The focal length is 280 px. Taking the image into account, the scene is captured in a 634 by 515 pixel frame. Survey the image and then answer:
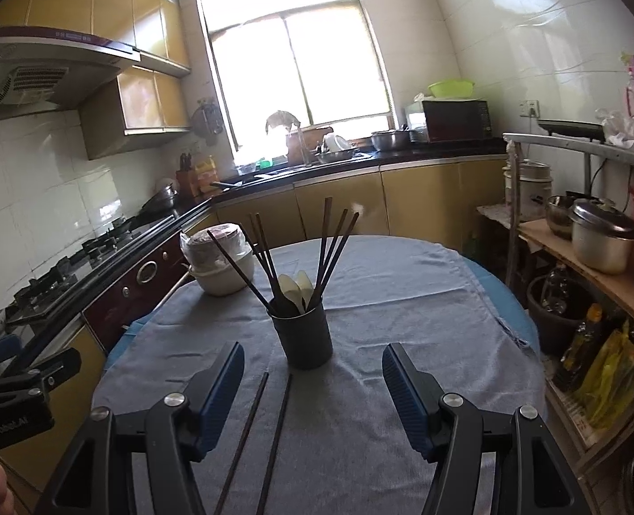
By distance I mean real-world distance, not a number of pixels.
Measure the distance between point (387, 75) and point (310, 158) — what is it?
32.56 inches

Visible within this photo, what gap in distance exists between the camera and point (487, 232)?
4.366ft

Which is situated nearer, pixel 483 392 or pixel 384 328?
pixel 483 392

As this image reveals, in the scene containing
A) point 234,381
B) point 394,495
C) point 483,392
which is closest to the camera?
point 234,381

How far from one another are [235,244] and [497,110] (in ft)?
5.40

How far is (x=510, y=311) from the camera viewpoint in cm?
38.2

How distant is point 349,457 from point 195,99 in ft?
6.96

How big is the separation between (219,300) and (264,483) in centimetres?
49.2

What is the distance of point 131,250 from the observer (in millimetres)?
701

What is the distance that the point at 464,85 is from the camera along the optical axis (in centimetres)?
122.3

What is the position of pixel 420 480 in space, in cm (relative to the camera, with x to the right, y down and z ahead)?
(11.0, 22.8, 19.9)

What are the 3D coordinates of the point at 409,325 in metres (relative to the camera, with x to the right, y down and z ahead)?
(0.155, 0.113, 0.432)

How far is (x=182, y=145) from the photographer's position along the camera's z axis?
1.72 metres

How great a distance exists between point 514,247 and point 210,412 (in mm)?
985

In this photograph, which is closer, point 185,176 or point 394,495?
point 394,495

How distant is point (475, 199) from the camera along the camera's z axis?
1.28 meters

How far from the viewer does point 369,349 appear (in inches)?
15.92

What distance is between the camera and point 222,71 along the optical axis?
157.9cm

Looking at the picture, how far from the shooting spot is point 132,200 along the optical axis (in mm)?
1397

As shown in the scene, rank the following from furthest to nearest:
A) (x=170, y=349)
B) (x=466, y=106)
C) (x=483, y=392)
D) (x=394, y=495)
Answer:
(x=466, y=106)
(x=170, y=349)
(x=483, y=392)
(x=394, y=495)

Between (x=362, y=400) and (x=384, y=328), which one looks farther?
(x=384, y=328)

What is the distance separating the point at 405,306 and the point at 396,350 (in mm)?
401

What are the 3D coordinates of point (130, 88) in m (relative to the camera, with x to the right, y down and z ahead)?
(-0.967, -0.913, 0.988)
